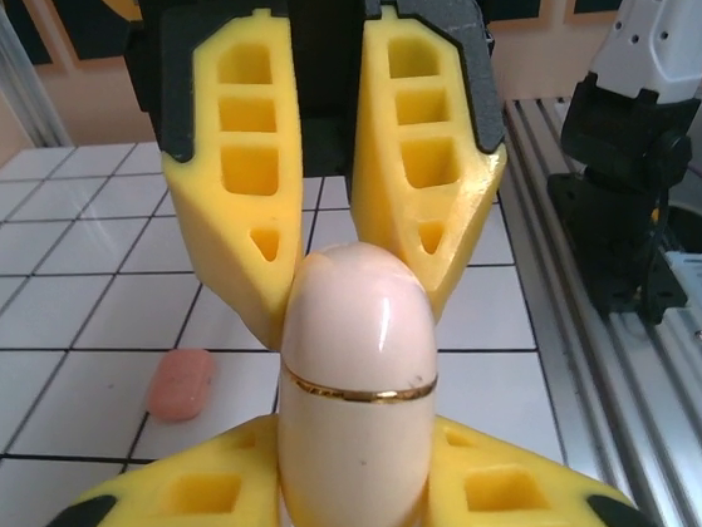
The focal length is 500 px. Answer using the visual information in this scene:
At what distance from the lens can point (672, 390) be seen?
1.155 feet

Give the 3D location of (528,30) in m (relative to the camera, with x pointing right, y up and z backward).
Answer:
(0.234, 0.308, -0.658)

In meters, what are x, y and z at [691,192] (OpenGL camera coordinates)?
(0.361, 0.075, -0.531)

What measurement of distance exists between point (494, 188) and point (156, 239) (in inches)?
20.25

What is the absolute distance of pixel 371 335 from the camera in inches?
2.46

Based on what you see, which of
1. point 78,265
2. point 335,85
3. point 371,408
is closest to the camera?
point 371,408

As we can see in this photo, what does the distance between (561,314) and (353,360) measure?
0.401 metres

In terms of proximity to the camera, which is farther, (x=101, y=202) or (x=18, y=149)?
(x=18, y=149)

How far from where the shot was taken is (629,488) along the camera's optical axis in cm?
30.6

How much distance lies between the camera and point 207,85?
9.5 centimetres

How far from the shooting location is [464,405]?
358mm

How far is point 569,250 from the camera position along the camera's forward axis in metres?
0.472

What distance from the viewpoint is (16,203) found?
638 mm

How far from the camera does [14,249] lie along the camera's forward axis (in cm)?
56.1

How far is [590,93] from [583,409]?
0.240 metres

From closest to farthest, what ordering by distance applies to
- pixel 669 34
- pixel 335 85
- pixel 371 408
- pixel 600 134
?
pixel 371 408 < pixel 335 85 < pixel 669 34 < pixel 600 134

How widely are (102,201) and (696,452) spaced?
0.648m

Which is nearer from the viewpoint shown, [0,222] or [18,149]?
[0,222]

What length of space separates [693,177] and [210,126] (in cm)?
61.4

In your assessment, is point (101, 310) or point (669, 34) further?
point (101, 310)

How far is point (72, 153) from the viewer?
73.6 cm

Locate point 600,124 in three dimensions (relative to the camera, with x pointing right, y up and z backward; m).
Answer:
(0.193, 0.107, -0.386)

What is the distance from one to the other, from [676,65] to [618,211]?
12.6 cm
